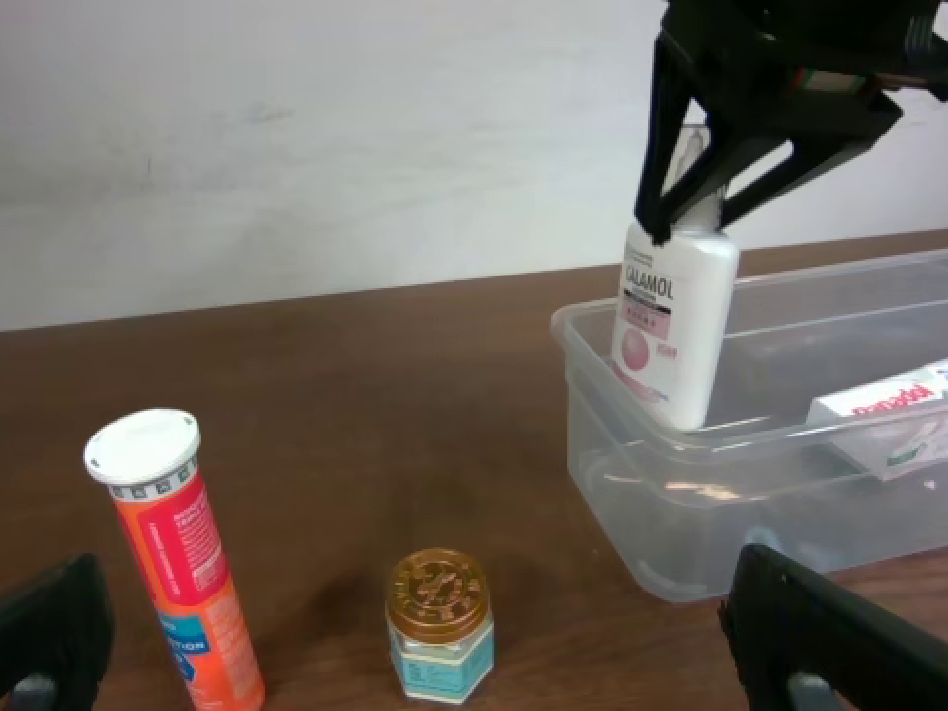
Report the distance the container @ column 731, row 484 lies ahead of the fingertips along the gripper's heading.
0.141 m

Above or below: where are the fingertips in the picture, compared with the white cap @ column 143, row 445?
Below

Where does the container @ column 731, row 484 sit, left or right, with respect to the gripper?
Right

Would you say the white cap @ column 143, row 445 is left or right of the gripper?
Left

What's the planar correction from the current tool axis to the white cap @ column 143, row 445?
0.086 m left / 0.039 m down

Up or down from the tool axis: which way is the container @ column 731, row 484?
Down

